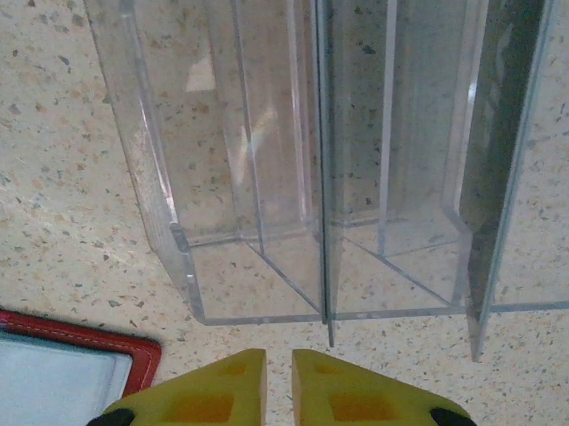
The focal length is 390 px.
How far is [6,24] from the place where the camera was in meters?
0.10

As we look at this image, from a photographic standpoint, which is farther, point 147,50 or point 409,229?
point 409,229

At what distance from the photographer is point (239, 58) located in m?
0.12

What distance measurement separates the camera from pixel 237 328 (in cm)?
16.4

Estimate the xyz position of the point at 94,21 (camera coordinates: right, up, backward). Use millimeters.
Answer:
(-53, 53, -108)

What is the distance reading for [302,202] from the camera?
0.14 metres

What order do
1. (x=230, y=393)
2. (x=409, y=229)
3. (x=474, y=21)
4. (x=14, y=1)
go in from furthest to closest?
(x=409, y=229) > (x=474, y=21) > (x=14, y=1) > (x=230, y=393)

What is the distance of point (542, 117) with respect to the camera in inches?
5.69

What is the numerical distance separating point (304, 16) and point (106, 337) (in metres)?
0.14

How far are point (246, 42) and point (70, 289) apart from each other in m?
0.11

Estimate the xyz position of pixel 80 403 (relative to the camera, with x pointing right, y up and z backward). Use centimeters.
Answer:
(-8.4, -7.9, -15.6)

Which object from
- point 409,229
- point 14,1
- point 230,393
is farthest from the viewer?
point 409,229

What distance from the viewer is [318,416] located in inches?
2.38

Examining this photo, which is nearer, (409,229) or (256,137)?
(256,137)

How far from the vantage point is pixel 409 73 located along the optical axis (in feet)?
0.42

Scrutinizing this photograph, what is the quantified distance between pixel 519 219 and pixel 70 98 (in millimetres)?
172

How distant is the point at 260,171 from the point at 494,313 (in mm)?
135

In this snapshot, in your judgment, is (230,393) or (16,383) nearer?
(230,393)

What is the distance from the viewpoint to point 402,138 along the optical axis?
0.454 ft

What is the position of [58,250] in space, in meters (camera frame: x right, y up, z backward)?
(-0.080, -0.013, -0.135)

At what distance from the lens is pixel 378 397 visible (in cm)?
7.0

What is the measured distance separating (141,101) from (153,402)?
88 mm

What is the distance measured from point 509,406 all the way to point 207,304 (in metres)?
0.19
